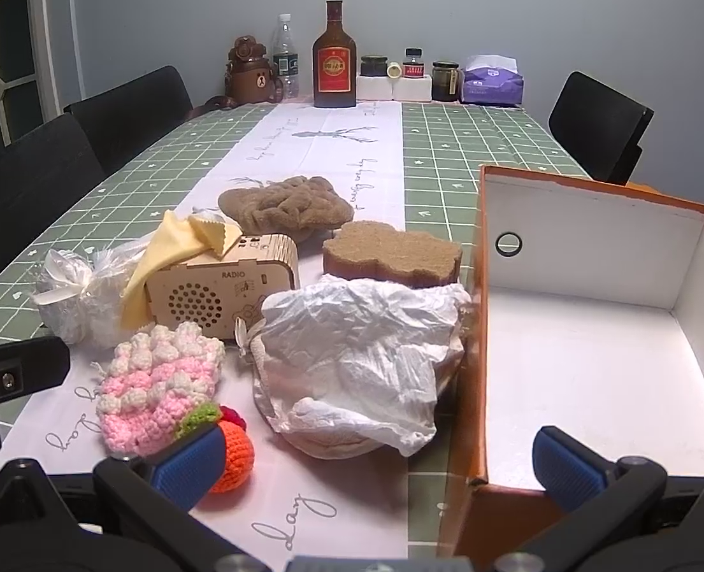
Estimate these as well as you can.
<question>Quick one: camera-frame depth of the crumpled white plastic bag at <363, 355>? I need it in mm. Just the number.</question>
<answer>264</answer>
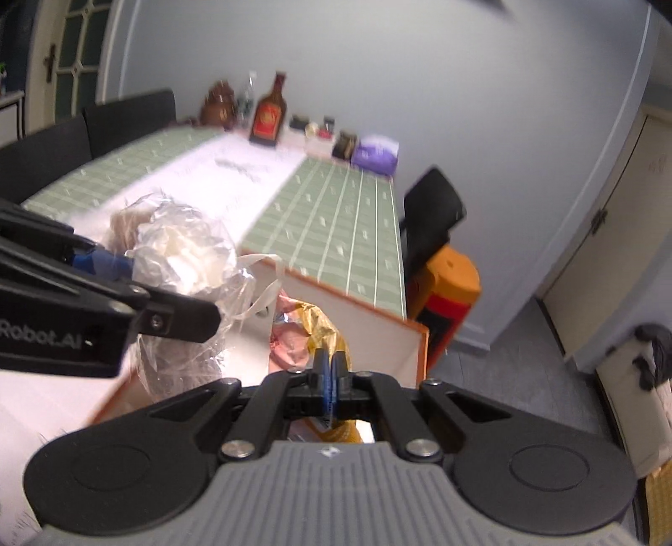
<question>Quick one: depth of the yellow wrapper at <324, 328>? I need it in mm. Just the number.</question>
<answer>150</answer>
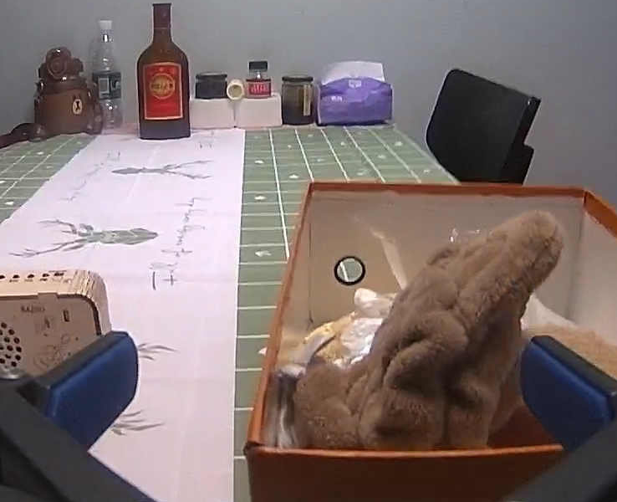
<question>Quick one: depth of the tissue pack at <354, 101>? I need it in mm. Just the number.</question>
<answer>1228</answer>
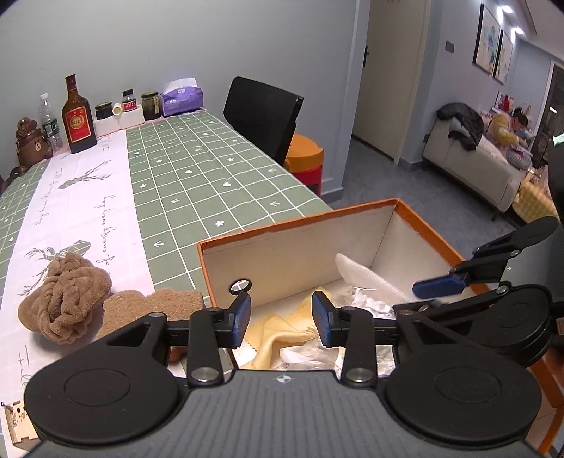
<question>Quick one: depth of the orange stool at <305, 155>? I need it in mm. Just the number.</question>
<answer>988</answer>
